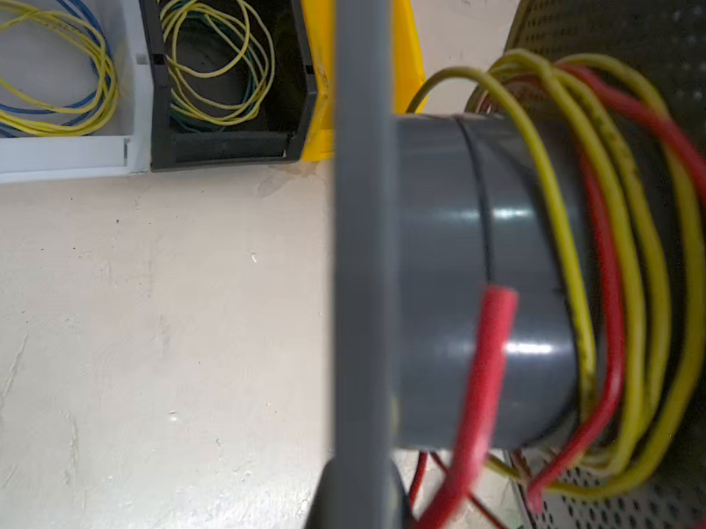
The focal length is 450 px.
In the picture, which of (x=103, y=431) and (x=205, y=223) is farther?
(x=205, y=223)

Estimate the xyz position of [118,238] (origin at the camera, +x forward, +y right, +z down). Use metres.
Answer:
(0.340, -0.173, -0.019)

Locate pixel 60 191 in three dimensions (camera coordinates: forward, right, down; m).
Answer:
(0.322, -0.205, -0.049)

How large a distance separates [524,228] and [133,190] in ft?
1.094

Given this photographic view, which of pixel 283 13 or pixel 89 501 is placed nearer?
pixel 89 501

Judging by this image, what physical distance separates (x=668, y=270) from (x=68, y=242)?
0.353 m

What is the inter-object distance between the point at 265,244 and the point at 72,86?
0.179m

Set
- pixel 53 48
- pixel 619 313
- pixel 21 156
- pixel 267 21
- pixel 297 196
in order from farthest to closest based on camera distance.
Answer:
1. pixel 297 196
2. pixel 267 21
3. pixel 53 48
4. pixel 21 156
5. pixel 619 313

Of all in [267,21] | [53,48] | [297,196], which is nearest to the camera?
[53,48]

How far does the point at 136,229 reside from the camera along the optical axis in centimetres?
34.6

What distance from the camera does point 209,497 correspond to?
14.34 inches

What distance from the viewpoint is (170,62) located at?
0.345 metres

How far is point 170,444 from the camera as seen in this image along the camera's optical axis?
0.351 meters

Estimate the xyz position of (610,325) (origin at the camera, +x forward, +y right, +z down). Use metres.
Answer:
(0.082, 0.047, 0.010)

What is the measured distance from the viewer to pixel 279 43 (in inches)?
14.31

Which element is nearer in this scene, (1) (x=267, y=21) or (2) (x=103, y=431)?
(2) (x=103, y=431)

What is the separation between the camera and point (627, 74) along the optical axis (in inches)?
3.68

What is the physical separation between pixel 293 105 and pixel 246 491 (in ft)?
0.968

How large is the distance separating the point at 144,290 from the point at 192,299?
3.6cm

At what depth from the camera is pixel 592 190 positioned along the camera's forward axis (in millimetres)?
85

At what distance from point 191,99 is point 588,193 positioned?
346mm

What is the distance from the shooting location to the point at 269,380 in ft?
1.299

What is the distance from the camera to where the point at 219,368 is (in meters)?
0.374
